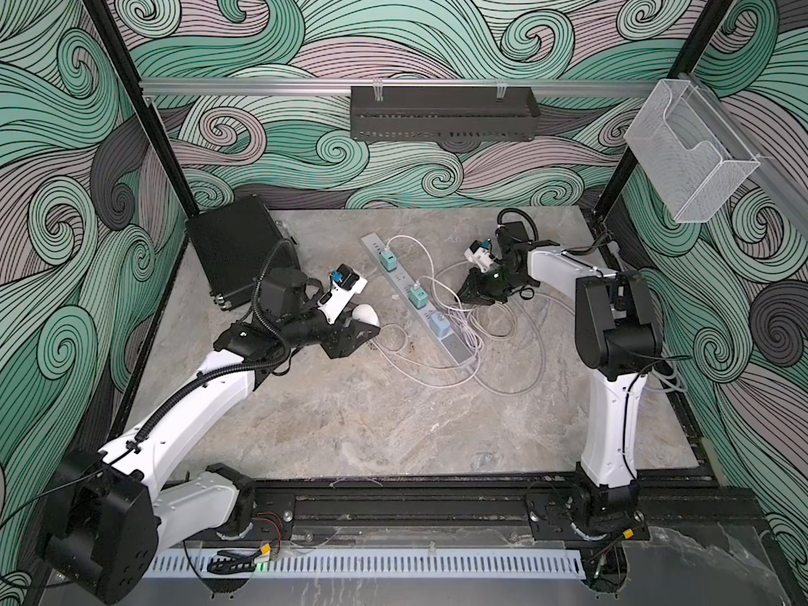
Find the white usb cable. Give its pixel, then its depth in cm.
(478, 356), 91.9 cm
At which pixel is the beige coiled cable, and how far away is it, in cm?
(473, 391), 89.9 cm
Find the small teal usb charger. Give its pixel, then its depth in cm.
(389, 262), 103.5 cm
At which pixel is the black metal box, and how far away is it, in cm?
(231, 233), 110.8 cm
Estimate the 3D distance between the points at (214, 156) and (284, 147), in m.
0.200
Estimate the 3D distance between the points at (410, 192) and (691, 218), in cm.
65.8
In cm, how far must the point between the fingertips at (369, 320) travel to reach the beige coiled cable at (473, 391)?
29.6
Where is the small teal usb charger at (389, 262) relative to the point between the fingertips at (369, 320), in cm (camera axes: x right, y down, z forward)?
4.3, -9.6, 24.9
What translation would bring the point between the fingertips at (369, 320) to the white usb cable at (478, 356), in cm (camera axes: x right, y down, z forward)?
23.0, 10.1, 13.4
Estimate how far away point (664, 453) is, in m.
0.822
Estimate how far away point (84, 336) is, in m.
0.817
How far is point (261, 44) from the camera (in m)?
0.915
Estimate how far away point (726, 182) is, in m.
0.773
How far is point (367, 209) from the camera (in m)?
1.259
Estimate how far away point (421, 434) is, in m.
0.844
